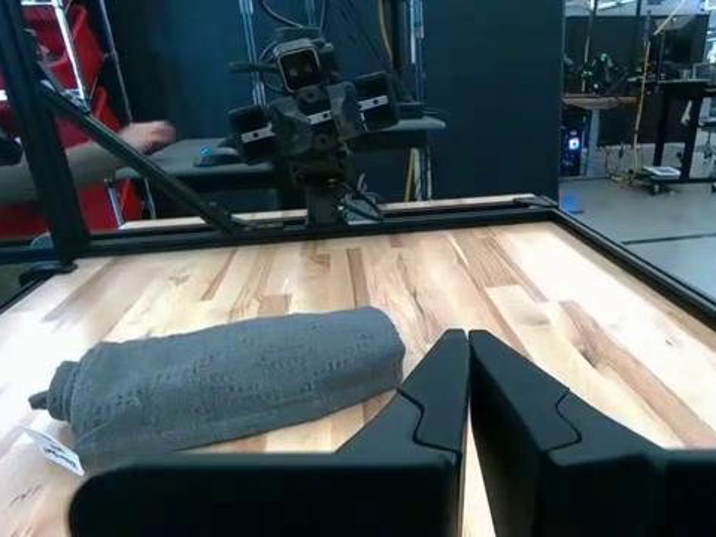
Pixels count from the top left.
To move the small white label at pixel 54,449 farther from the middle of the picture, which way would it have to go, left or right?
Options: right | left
left

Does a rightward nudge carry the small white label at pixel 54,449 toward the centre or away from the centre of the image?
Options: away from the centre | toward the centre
toward the centre

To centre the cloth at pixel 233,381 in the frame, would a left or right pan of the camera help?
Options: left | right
left

